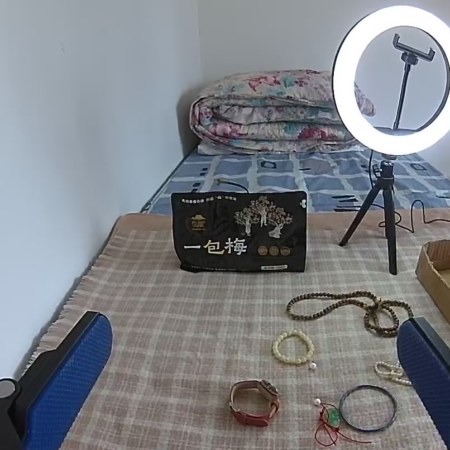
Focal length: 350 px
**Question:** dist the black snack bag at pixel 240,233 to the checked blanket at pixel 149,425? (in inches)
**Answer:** 14.2in

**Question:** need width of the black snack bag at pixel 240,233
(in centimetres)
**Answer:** 14.6cm

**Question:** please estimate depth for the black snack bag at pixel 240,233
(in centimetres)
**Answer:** 60.7cm

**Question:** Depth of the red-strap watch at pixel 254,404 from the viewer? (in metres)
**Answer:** 0.371m

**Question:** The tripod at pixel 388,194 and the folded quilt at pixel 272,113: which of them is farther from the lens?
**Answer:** the folded quilt

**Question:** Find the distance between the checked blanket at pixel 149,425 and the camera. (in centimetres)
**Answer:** 33.9cm

